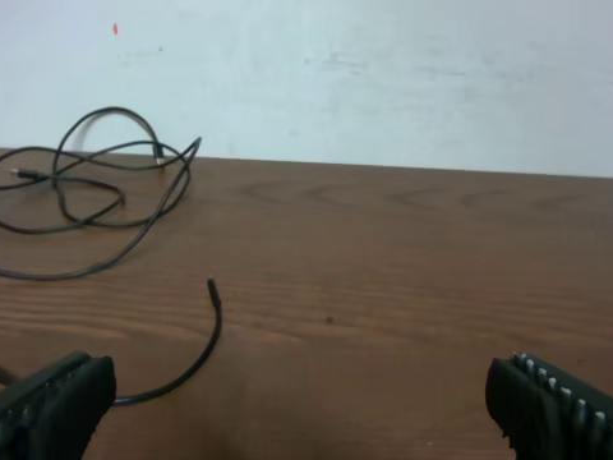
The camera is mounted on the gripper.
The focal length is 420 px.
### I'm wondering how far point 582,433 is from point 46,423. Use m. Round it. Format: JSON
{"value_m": 0.10}

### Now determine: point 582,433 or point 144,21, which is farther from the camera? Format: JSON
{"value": "point 144,21"}

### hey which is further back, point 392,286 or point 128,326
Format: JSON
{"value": "point 392,286"}

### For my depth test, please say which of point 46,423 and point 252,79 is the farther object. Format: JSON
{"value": "point 252,79"}

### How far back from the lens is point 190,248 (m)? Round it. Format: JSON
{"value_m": 0.41}

